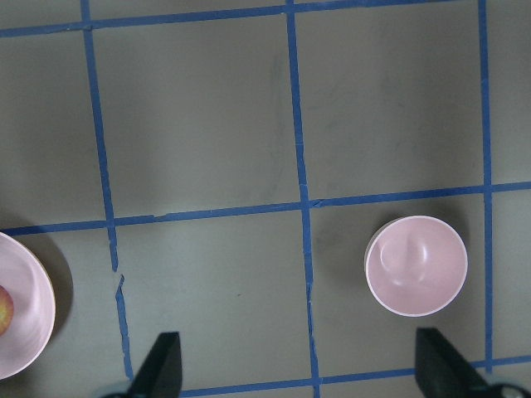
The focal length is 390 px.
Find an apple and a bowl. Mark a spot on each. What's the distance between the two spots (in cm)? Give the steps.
Apple: pixel (6, 302), depth ~ 46.1 cm
Bowl: pixel (416, 254), depth ~ 49.9 cm
Difference in the image plane ~ 51.0 cm
Depth difference = 49.9 - 46.1 = 3.8 cm
Straight-line distance = sqrt(difference in the image plane**2 + depth difference**2) = sqrt(51.0**2 + 3.8**2) = 51.1 cm
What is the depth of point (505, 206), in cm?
50.0
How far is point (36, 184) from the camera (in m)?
0.477
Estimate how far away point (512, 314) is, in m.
0.515
